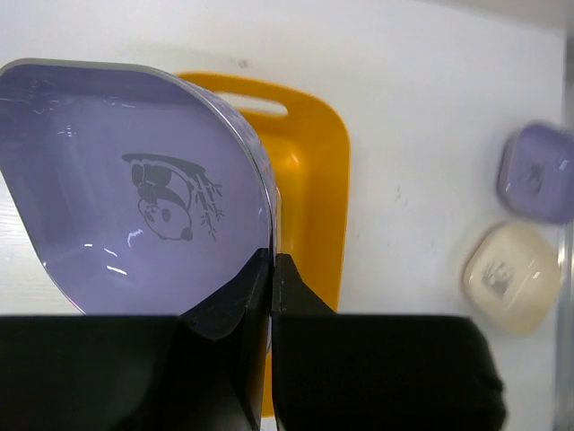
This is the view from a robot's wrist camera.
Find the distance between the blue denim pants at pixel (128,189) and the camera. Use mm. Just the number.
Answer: Not found.
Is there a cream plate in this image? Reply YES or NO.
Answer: YES.
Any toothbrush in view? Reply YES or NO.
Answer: NO.
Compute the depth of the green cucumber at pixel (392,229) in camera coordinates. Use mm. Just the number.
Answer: No green cucumber in view.
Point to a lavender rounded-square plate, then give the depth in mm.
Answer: (134,197), 192 millimeters
